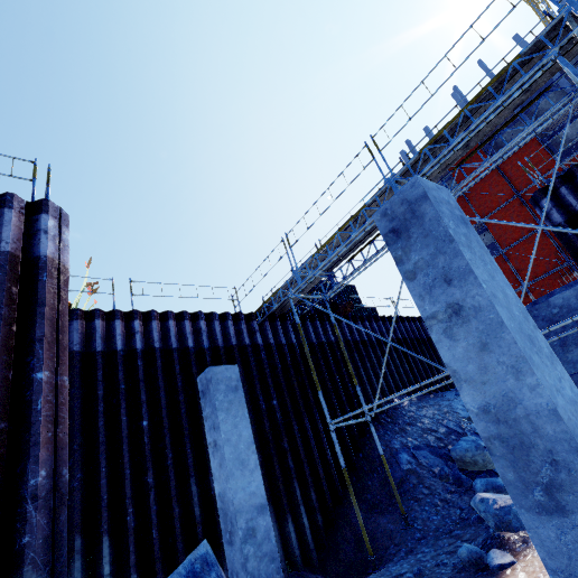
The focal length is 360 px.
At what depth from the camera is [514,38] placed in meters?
37.7

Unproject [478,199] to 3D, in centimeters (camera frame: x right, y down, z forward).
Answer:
(2007, -943, 3787)

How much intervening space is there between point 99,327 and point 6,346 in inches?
192

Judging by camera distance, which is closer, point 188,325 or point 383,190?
point 383,190

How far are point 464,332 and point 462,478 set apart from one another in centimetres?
951

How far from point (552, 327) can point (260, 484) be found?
5412mm

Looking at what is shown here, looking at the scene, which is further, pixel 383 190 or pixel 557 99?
pixel 557 99

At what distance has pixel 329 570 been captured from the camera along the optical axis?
30.8ft

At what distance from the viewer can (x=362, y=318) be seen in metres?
16.4

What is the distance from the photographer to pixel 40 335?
517 centimetres

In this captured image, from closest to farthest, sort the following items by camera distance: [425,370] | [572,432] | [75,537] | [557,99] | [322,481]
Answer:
1. [572,432]
2. [75,537]
3. [322,481]
4. [425,370]
5. [557,99]

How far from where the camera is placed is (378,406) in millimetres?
14160

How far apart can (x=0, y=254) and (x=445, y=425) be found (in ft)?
45.5

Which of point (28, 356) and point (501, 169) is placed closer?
point (28, 356)

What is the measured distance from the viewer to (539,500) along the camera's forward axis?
2520 millimetres

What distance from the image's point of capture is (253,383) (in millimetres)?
11456

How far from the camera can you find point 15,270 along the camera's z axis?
5.51 metres

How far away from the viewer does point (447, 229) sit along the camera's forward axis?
3158 millimetres

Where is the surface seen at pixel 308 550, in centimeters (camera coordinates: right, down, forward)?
(53, 702, 973)

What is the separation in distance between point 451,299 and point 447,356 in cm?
49

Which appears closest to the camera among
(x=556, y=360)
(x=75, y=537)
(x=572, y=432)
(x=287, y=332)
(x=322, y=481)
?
(x=572, y=432)

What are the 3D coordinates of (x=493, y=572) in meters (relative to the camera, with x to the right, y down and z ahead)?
(3.18, 4.41, 5.65)

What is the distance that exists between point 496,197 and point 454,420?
101 feet
